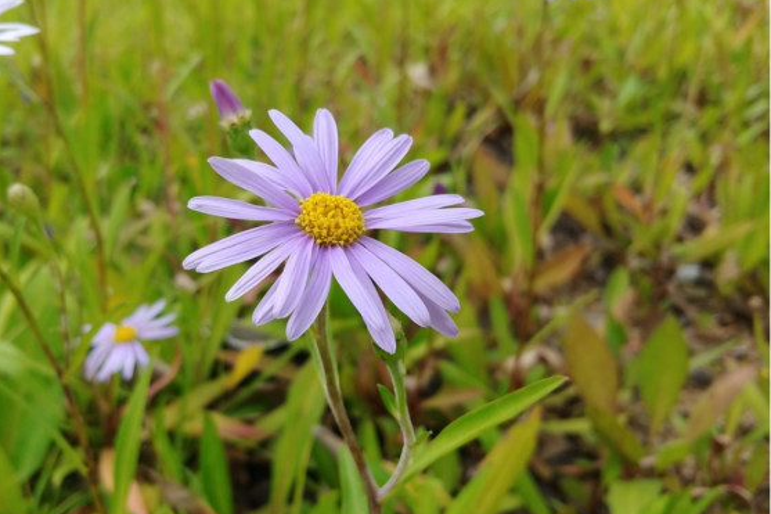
> What's the purple aster flower seen at column 332, row 229's width?
4.0cm
> I want to know how far the purple aster flower seen at column 332, row 229 is from the green leaf seen at column 128, row 450.
6.4cm
> Which is farther from the spot the photo was taken from, the green leaf seen at column 128, row 450 or the purple aster flower seen at column 332, row 229?
the green leaf
